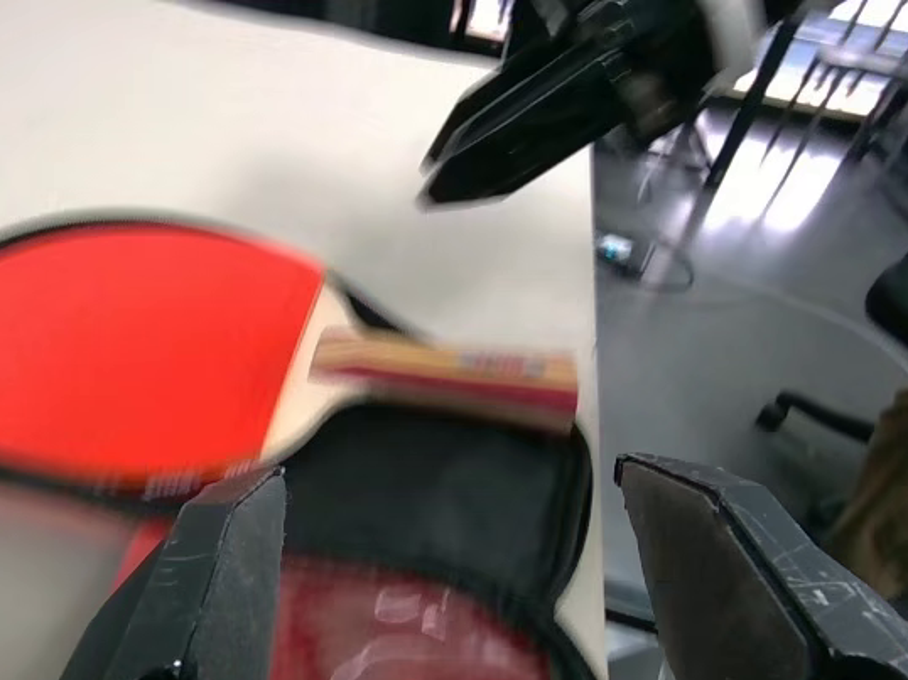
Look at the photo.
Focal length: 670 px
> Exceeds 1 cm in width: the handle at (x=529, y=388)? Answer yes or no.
Yes.
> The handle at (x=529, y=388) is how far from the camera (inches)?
The camera is separated from the handle at (x=529, y=388) by 9.4 in.
